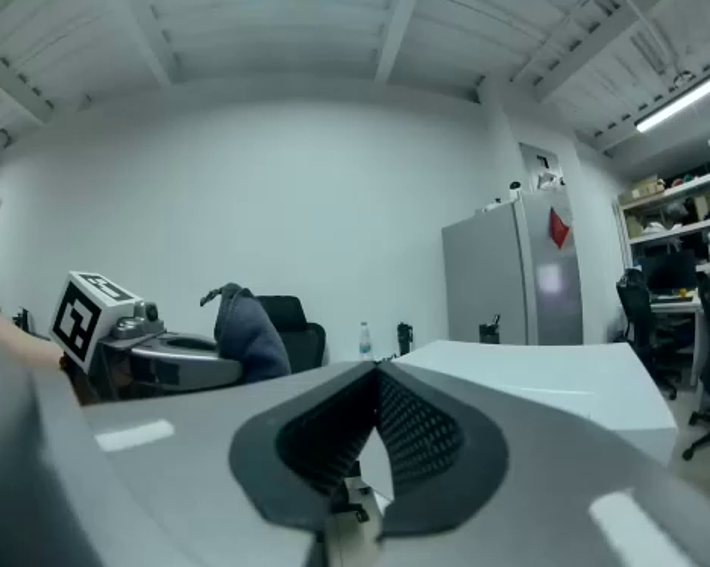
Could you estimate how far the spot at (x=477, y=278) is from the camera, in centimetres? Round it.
102
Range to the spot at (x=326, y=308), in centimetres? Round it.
127
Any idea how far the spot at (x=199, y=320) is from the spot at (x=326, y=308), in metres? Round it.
0.73
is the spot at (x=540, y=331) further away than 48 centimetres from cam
yes
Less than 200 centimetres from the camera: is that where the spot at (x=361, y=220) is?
yes
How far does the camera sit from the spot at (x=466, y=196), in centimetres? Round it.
139
